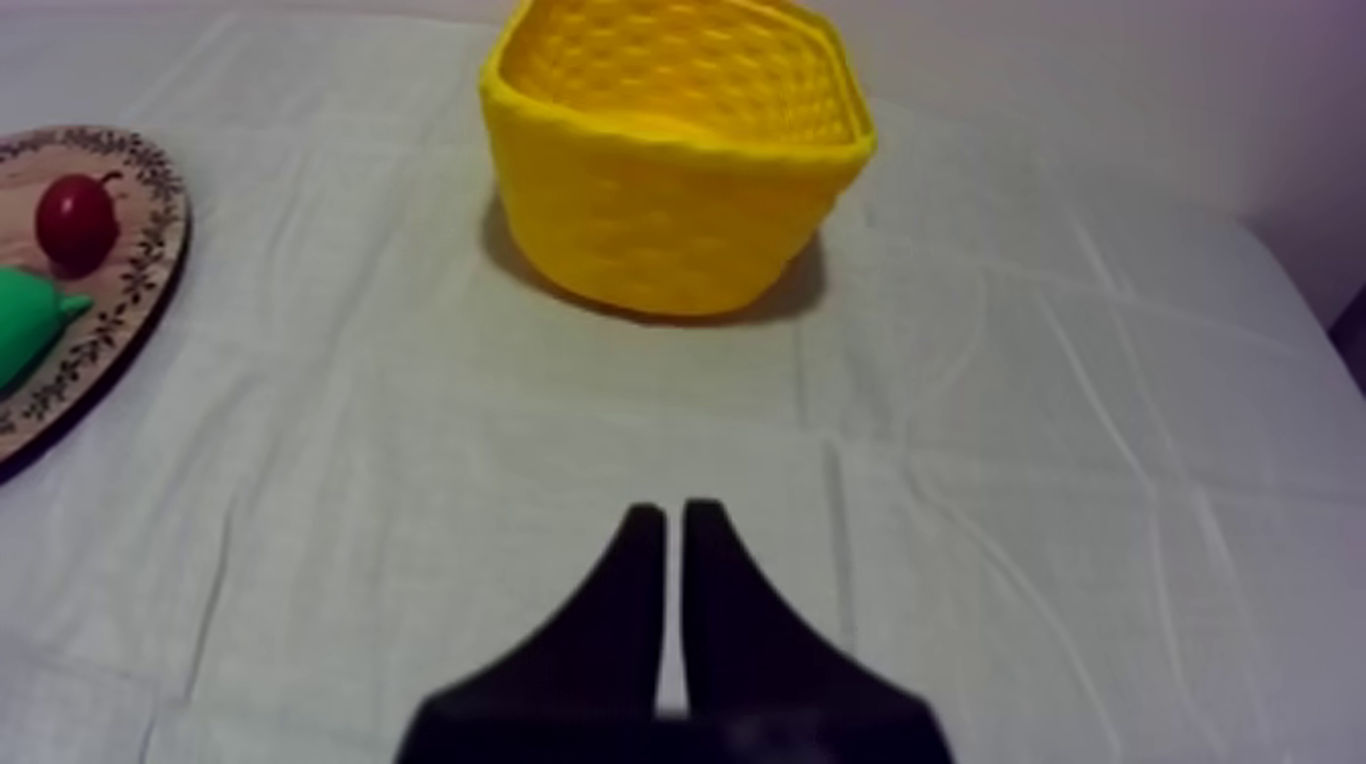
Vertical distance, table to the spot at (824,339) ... 0.000 m.
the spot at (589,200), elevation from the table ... 0.072 m.
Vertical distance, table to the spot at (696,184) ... 0.091 m.
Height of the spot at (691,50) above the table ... 0.059 m.
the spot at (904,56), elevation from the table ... 0.045 m.
